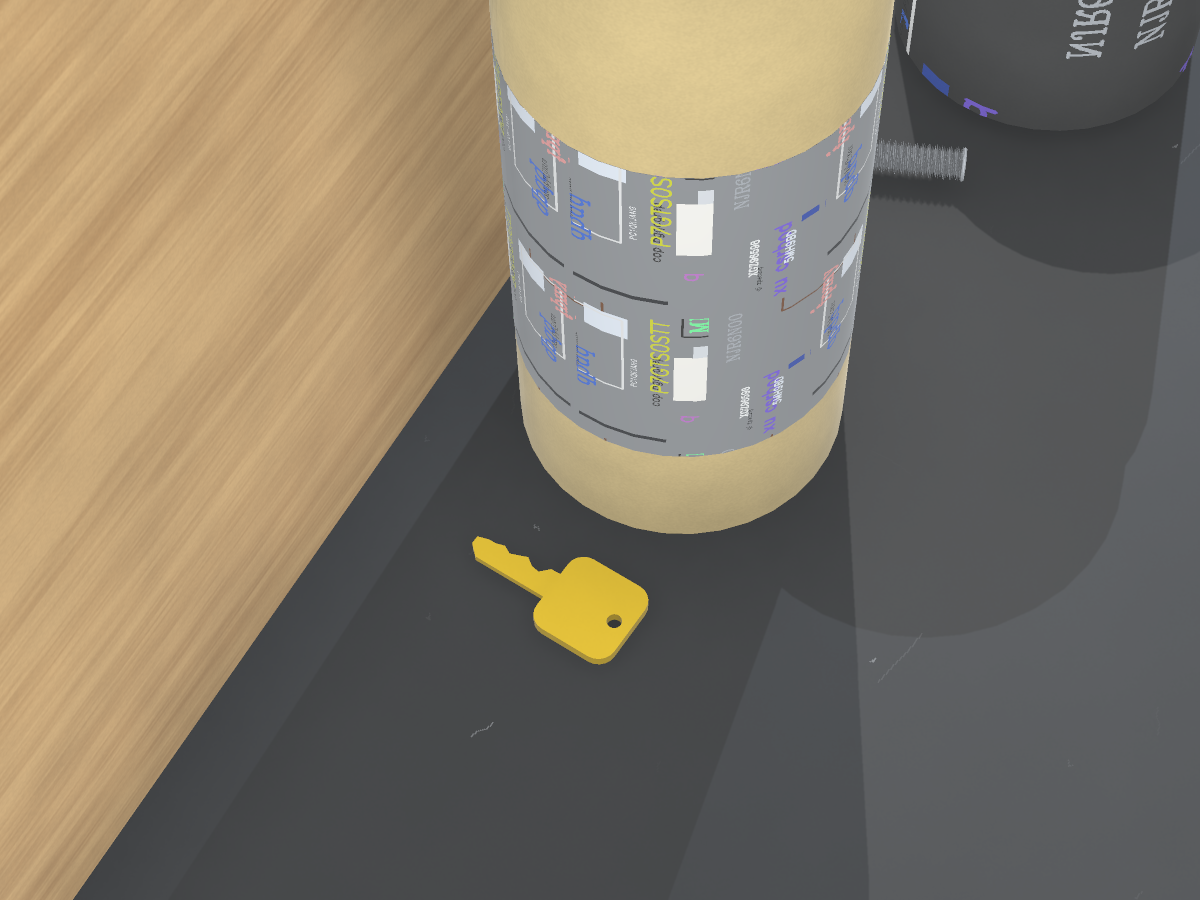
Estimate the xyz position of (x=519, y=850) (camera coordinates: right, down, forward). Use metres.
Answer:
(-0.020, 0.099, 0.623)

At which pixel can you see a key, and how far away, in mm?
(573, 600), 655 mm

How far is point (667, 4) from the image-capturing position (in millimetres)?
488

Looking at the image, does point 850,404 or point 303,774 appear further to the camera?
point 850,404

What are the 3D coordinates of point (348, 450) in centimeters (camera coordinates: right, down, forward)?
(-6.5, 0.0, 65.6)

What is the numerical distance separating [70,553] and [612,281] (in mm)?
136

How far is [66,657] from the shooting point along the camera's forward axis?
0.56 m

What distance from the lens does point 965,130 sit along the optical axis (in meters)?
0.74

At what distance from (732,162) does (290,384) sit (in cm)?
13.2

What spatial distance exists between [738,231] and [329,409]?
0.13 m

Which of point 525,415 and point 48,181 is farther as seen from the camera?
point 525,415

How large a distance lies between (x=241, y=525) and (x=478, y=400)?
0.10 metres

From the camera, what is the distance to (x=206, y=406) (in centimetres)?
56.6

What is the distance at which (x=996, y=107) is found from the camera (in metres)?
0.72

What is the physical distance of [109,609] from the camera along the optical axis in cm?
56.5

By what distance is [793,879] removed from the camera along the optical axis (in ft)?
2.03

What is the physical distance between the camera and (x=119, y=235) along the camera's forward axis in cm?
49.5

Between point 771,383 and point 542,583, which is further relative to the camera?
point 542,583
